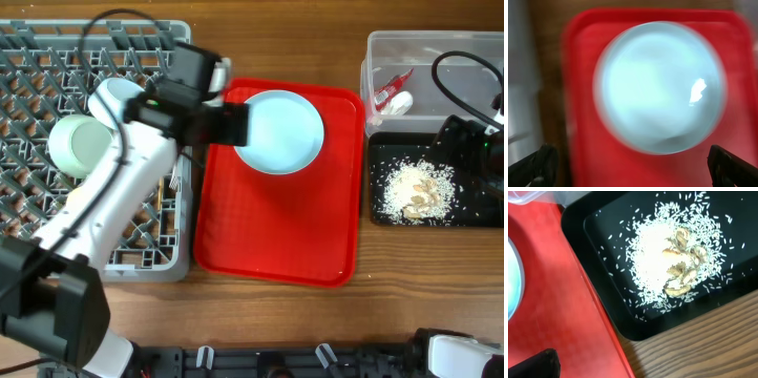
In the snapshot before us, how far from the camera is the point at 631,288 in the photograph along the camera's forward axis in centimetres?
31.5

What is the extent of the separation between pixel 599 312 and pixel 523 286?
11.2cm

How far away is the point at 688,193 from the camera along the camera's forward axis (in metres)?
0.269

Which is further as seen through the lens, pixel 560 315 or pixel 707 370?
pixel 560 315

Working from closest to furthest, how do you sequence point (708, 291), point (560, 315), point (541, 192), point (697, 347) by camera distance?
point (541, 192)
point (708, 291)
point (697, 347)
point (560, 315)

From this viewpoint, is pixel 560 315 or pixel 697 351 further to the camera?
pixel 560 315

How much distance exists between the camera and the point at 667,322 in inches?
11.79

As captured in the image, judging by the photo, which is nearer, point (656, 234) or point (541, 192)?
point (541, 192)

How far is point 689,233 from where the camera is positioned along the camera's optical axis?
277mm

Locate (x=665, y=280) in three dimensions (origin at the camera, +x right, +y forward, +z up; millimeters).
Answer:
(44, 297, 6)

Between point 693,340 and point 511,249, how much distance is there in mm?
276

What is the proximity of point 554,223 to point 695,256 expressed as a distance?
196 mm

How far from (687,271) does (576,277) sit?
0.156 metres

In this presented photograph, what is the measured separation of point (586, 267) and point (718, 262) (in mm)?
169

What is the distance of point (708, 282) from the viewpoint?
28.7 centimetres

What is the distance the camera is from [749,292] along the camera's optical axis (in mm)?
250

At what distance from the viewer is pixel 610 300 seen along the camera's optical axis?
307 mm

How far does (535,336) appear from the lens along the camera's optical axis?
36.9 centimetres

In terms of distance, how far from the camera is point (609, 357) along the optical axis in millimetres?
348

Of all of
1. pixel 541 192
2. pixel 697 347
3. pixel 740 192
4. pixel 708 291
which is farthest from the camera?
pixel 697 347

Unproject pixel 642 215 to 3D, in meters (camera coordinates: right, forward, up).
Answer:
(0.013, 0.289, 0.089)

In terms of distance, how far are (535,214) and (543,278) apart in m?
0.089

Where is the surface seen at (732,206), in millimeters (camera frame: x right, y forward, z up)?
(122, 259, 96)
